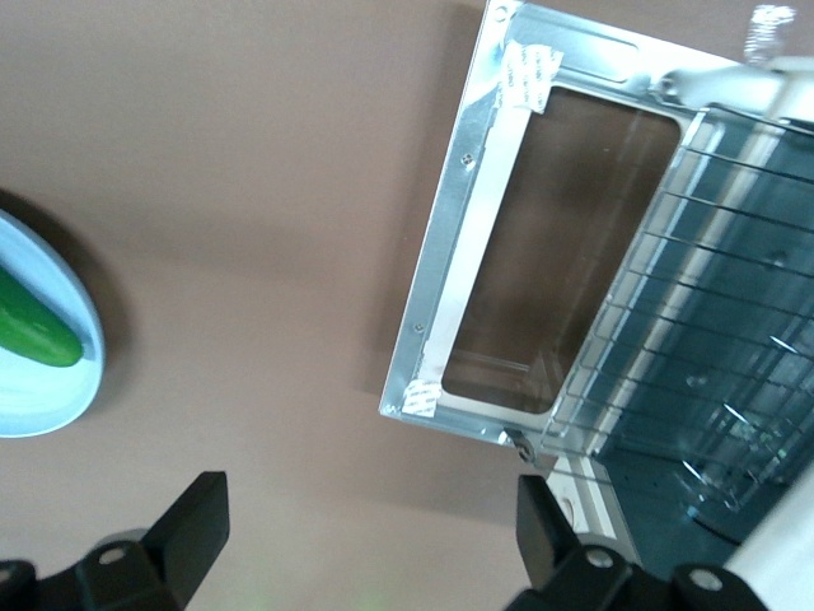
- the plate seen at (43, 397) forward separation from the gripper tips along the gripper's axis: 25.5 centimetres
- the plate seen at (43, 397) left/right of gripper: left
